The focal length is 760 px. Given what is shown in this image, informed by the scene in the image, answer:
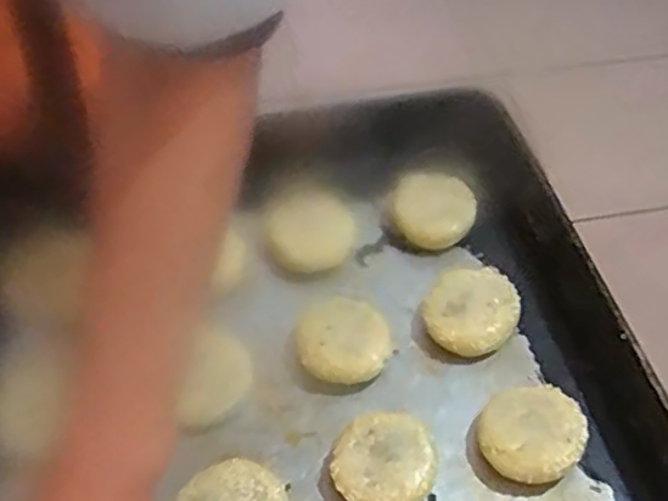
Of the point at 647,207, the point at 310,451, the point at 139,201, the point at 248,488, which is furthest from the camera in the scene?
the point at 647,207

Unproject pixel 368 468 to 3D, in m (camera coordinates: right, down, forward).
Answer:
(0.018, 0.119, 0.404)

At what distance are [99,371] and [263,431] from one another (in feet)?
0.469

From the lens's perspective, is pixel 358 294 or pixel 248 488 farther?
pixel 358 294

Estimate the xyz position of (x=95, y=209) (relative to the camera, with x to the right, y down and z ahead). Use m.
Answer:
(-0.100, -0.016, 0.337)

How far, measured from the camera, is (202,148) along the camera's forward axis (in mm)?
338

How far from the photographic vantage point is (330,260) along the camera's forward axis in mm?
518

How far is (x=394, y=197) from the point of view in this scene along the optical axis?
21.19 inches

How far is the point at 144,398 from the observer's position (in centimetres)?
33.4

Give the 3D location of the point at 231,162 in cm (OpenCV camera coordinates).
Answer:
(-4.4, -3.8, 34.4)

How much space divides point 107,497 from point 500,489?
0.212 meters

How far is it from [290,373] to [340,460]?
7.9 centimetres

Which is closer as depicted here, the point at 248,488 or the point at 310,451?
the point at 248,488

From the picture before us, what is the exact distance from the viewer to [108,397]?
0.332 m

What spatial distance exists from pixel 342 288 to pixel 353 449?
12.0 centimetres

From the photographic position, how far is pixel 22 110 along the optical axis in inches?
19.57

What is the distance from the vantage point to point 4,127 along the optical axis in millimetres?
498

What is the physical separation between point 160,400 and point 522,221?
11.19 inches

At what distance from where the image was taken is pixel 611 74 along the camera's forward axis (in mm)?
1861

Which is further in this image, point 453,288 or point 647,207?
point 647,207

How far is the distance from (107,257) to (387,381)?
0.663 ft

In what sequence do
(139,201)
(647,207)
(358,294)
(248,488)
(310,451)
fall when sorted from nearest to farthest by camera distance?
(139,201) < (248,488) < (310,451) < (358,294) < (647,207)

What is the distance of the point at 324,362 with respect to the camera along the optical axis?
0.454 m
